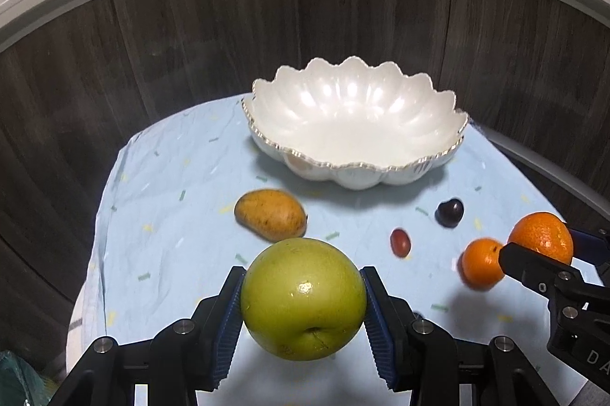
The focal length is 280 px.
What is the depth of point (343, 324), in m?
0.086
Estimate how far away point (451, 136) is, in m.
0.302
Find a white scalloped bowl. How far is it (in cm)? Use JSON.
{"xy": [356, 125], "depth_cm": 39.2}
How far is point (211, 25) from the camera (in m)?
0.474
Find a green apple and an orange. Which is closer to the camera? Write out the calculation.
Green apple: pixel (304, 296), depth ≈ 8.4 cm
Orange: pixel (482, 271), depth ≈ 20.1 cm
Comparison: 8.4 < 20.1
Answer: green apple
